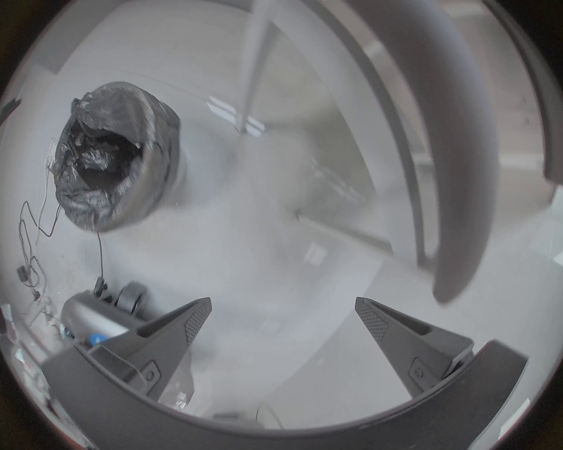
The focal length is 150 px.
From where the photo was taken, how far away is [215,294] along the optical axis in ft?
1.58

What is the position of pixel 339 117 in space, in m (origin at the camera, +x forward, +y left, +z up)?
(0.466, -0.215, 0.398)

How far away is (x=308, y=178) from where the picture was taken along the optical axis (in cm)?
48.7

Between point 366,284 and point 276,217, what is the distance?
2.183 feet

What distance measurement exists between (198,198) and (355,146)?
1.918 feet

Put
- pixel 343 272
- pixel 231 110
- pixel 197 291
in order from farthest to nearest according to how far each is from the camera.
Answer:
pixel 343 272 > pixel 197 291 > pixel 231 110

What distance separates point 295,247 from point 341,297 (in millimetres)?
429

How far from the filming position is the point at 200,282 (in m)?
0.46

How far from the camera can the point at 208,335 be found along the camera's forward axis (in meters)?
0.51

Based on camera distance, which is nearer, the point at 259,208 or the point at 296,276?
the point at 259,208

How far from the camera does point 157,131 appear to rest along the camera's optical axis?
14.7 cm

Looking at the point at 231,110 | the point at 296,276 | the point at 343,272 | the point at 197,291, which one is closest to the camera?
the point at 231,110

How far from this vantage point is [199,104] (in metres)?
0.33

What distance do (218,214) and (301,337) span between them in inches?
29.67

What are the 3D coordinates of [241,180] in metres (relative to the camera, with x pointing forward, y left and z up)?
(0.423, 0.115, 0.131)

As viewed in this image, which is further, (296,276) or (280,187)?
(296,276)

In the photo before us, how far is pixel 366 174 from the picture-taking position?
56.3 centimetres

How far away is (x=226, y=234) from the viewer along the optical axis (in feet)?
1.47

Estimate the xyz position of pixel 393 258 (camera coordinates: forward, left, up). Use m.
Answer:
(0.176, -0.154, -0.046)

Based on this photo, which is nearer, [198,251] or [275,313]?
[198,251]

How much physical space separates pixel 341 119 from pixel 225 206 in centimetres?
51.3

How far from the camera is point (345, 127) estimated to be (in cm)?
48.4

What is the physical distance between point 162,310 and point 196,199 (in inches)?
17.43
